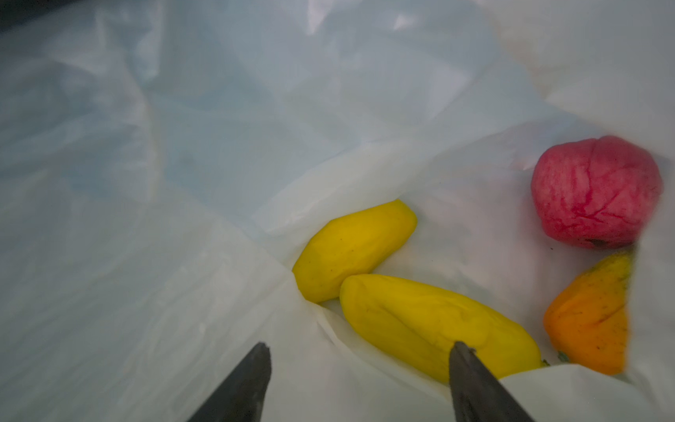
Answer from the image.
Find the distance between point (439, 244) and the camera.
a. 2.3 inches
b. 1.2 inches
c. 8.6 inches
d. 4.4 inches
c
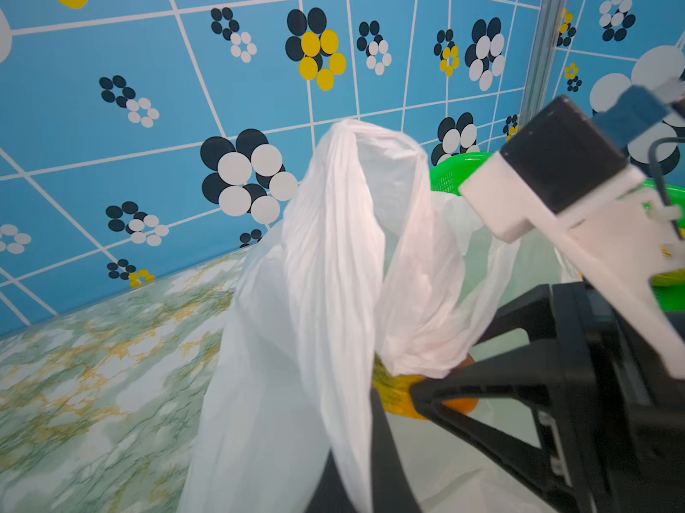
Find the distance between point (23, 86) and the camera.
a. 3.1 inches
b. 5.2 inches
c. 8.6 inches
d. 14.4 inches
d
